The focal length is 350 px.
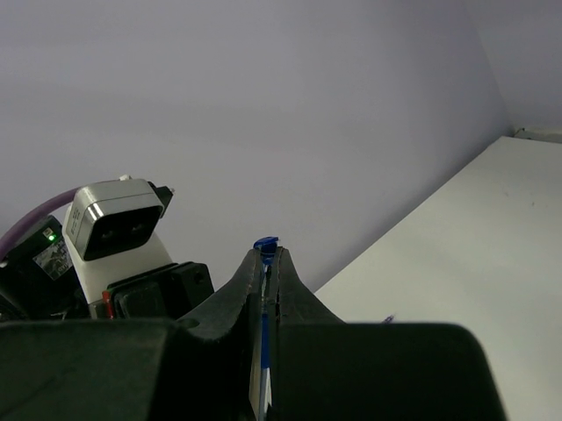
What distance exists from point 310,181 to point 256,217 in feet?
0.390

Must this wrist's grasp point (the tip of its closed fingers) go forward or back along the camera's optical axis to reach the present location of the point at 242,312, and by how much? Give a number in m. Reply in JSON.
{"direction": "back", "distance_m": 0.068}

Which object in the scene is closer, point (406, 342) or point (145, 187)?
point (406, 342)

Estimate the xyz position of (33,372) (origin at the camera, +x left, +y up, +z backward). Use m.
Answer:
(0.023, -0.014, -0.031)

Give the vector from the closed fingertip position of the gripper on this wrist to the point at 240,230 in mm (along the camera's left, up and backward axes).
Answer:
(73, -12, -492)

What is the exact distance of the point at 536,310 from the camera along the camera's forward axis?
0.412m

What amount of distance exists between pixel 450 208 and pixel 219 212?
42.0 cm

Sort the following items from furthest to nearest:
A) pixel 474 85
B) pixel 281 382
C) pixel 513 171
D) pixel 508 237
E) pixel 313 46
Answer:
pixel 474 85, pixel 513 171, pixel 313 46, pixel 508 237, pixel 281 382

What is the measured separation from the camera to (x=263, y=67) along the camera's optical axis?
0.555 m

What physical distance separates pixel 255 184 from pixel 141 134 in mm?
202

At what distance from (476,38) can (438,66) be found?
0.086 metres

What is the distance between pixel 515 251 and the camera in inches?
19.19

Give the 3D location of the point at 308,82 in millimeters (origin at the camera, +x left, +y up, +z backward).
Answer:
(-44, 219, -581)

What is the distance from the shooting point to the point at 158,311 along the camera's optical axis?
0.195 m

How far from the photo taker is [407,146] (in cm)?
66.7

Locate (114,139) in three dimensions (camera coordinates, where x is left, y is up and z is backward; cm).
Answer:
(25.6, 11.3, -52.5)

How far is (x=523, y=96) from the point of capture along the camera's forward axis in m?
0.651

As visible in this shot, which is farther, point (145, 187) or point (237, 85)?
point (237, 85)

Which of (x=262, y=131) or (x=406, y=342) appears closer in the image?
(x=406, y=342)

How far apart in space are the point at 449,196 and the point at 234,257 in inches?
16.61

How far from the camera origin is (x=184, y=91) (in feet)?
1.753

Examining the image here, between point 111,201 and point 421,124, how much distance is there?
0.616 m

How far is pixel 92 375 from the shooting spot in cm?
3.1

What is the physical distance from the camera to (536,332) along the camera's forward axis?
0.395 metres

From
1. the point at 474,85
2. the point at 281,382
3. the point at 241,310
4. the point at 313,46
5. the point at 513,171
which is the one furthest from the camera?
the point at 474,85

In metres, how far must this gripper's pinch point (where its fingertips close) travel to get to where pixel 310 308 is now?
0.066

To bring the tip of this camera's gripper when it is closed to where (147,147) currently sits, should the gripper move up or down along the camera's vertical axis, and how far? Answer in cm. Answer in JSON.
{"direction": "up", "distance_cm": 12.2}
